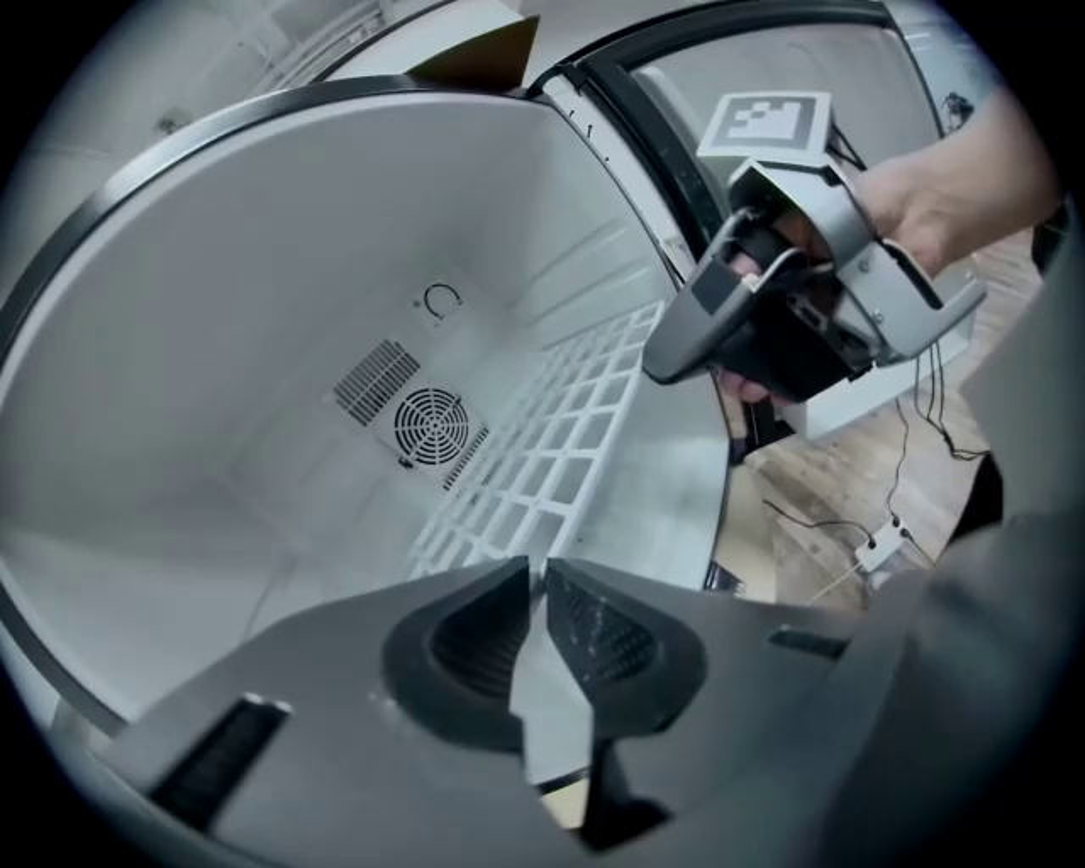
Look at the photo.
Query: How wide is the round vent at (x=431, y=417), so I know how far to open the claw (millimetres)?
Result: 78
